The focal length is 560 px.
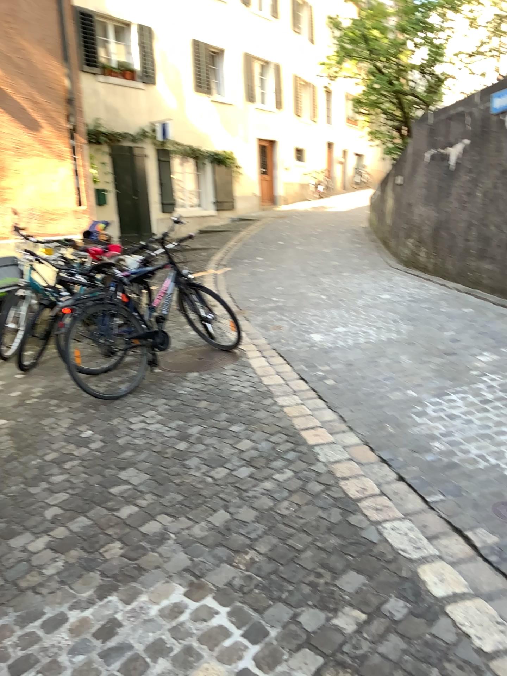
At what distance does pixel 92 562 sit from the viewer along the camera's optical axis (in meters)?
2.26

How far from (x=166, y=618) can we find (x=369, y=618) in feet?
2.23

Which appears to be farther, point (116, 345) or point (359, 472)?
point (116, 345)

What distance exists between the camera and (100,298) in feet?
13.6

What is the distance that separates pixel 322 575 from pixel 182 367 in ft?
9.12

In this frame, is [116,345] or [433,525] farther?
[116,345]

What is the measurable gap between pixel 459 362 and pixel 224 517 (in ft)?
8.49

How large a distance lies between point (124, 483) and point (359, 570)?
1.33 m

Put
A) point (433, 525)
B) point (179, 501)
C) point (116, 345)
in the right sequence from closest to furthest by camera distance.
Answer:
point (433, 525) < point (179, 501) < point (116, 345)

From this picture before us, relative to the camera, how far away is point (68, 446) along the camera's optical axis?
11.1ft

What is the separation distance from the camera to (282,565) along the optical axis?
210 centimetres

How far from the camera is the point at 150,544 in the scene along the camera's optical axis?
2.33 meters

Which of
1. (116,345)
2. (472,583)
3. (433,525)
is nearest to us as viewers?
(472,583)

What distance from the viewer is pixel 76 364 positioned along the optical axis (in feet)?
12.9

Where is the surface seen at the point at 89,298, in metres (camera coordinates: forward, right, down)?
(4.14, -1.21, -0.28)

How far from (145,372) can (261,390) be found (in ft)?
3.50

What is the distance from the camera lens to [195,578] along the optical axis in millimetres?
2094

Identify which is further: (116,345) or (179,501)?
(116,345)

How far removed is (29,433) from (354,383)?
221cm

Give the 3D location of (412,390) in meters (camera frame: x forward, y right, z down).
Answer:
(3.78, 1.06, 0.37)

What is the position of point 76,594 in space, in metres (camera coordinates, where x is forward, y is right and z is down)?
(2.09, -0.66, 0.96)

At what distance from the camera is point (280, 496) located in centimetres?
256

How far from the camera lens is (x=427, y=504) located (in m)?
2.44
